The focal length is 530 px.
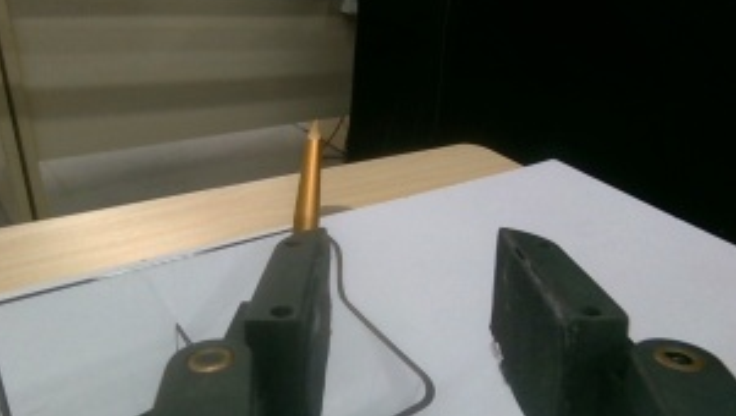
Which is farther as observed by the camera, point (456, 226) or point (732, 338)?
point (456, 226)

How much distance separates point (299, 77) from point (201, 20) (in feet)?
1.251

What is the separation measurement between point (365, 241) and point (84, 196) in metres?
1.322

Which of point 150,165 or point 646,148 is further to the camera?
point 150,165

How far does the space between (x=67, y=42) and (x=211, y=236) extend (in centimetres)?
113.9

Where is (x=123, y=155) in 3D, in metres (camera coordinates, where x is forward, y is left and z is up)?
(1.450, 0.669, 0.143)

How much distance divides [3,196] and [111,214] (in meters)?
1.145

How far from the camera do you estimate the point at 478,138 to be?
4.067ft

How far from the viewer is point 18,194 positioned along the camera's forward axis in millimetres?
1290

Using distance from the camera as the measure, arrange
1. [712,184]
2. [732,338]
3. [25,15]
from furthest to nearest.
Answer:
[25,15], [712,184], [732,338]

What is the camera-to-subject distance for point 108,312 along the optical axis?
24.7 cm

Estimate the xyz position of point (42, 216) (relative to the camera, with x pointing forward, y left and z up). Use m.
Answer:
(1.364, 0.846, -0.023)

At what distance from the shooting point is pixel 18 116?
4.011ft

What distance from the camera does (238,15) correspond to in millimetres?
1511

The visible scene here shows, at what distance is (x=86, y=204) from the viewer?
1438 mm

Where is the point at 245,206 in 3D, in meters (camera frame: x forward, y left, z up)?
(0.401, 0.092, 0.001)

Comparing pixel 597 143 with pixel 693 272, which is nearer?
pixel 693 272

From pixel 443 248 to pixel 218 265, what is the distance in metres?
0.145

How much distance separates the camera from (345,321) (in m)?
0.148

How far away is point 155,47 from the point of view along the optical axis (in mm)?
1389

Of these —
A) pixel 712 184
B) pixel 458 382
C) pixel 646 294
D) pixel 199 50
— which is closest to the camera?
pixel 458 382

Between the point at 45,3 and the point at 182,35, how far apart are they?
325mm

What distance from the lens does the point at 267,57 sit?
1.629 metres
